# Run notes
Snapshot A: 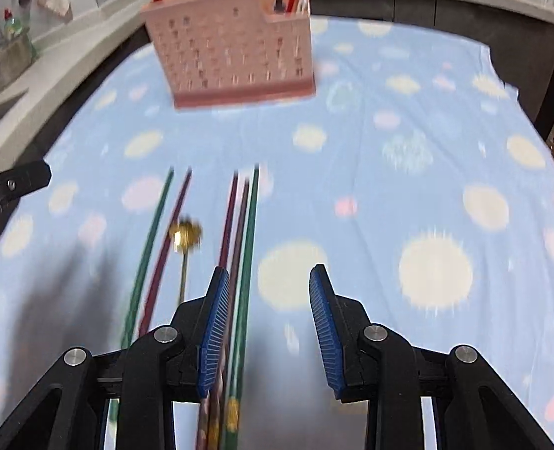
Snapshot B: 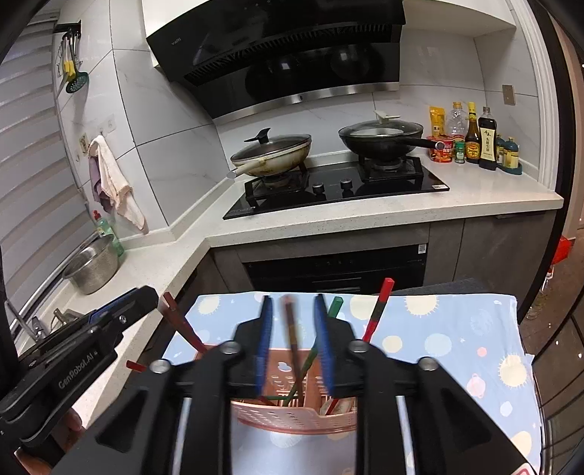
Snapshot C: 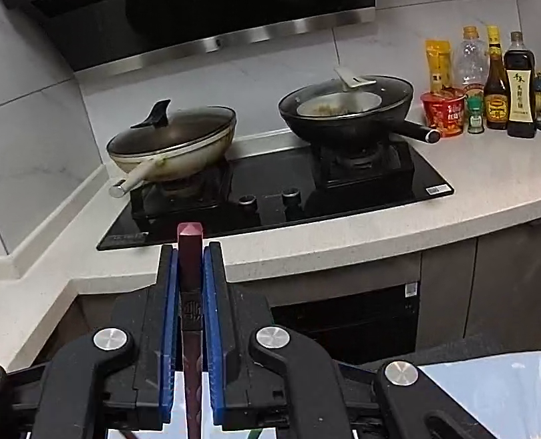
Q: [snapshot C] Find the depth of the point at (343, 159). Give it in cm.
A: around 95.5 cm
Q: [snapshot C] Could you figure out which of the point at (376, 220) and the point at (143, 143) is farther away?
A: the point at (143, 143)
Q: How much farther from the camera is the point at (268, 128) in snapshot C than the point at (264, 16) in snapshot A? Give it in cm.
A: 96.5 cm
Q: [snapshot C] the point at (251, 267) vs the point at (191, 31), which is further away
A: the point at (191, 31)
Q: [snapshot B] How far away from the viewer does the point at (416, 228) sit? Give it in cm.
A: around 58.7 cm
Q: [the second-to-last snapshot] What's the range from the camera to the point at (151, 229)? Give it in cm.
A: around 74.3 cm
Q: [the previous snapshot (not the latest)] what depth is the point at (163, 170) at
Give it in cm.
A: around 71.0 cm
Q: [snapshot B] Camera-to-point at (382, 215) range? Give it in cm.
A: around 57.4 cm
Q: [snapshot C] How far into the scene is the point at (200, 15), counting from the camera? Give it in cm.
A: around 97.2 cm
